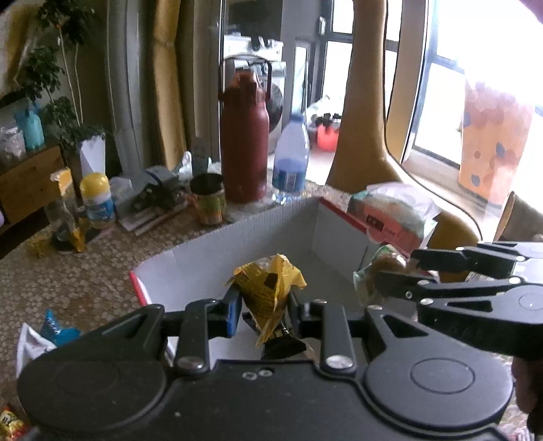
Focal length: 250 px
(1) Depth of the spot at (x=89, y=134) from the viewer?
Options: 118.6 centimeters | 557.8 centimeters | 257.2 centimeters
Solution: 118.6 centimeters
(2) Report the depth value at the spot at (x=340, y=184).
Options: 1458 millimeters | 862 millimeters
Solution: 862 millimeters
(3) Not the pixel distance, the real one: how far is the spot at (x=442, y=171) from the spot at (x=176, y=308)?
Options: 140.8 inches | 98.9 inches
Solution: 98.9 inches
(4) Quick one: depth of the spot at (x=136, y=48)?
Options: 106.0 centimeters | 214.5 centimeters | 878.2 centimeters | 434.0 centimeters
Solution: 106.0 centimeters
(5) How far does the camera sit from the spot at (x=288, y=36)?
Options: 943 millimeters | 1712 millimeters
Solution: 1712 millimeters
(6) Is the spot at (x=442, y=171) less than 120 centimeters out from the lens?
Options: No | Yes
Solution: No
